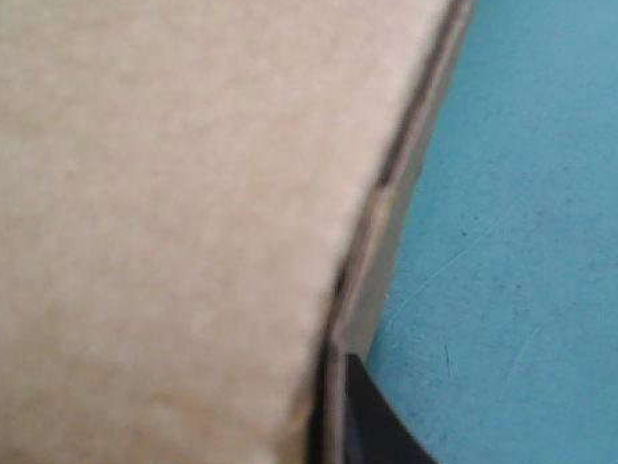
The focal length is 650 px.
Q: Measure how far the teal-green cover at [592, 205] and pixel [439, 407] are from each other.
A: About 113 mm.
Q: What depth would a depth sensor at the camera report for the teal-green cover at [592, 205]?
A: 287 mm.
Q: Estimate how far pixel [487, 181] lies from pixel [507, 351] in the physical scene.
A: The distance is about 79 mm.
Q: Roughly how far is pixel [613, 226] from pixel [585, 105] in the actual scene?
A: Roughly 64 mm.
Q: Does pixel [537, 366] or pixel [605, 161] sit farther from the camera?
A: My answer is pixel [605, 161].
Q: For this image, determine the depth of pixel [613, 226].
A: Approximately 282 mm.
